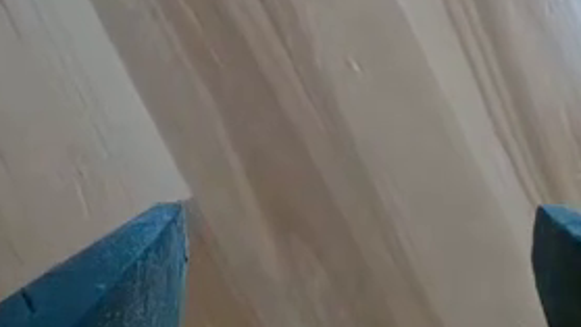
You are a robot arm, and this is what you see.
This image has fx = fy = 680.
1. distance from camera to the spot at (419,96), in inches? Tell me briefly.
It's roughly 8.4 in from the lens.
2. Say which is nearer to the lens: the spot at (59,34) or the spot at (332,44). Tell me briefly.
The spot at (59,34) is closer.
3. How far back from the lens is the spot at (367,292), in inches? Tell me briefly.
Estimated at 8.0 in.
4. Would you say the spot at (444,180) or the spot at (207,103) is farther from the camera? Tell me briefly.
Looks like the spot at (444,180).
